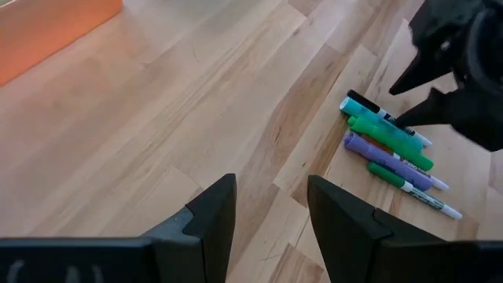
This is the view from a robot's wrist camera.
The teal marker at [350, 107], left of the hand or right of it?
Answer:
Right
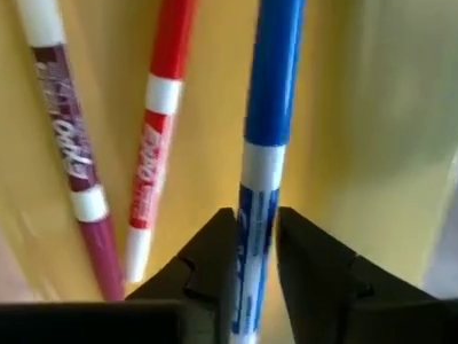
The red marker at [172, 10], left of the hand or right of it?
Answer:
Left
